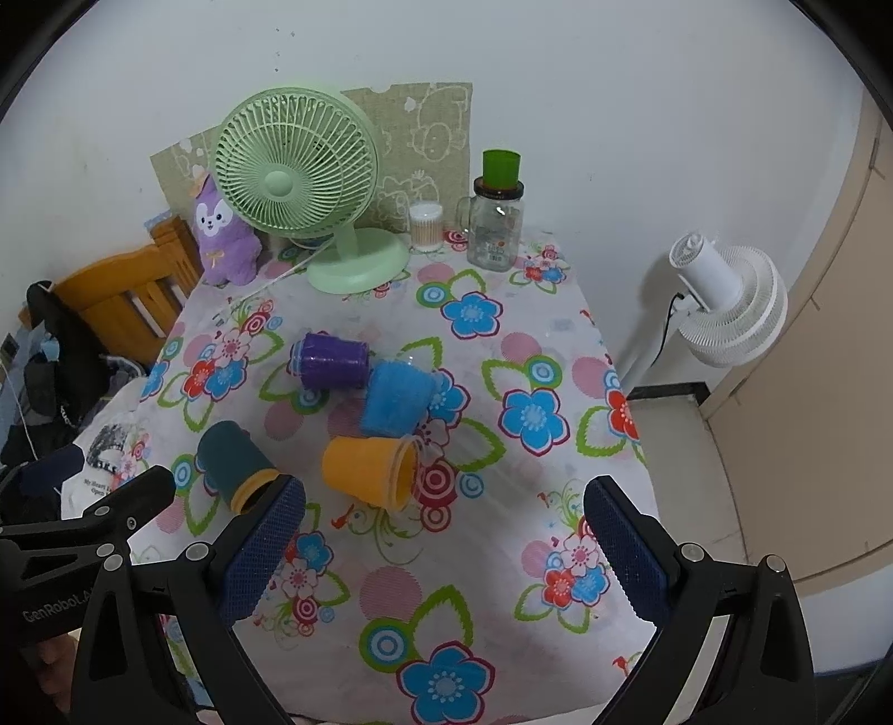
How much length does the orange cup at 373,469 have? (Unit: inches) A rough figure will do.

3 in end to end.

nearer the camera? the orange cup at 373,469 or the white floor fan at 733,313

The orange cup is closer to the camera.

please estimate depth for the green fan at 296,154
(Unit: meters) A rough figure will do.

0.28 m from the camera.

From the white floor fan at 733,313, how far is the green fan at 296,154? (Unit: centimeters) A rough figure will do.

I get 76 cm.

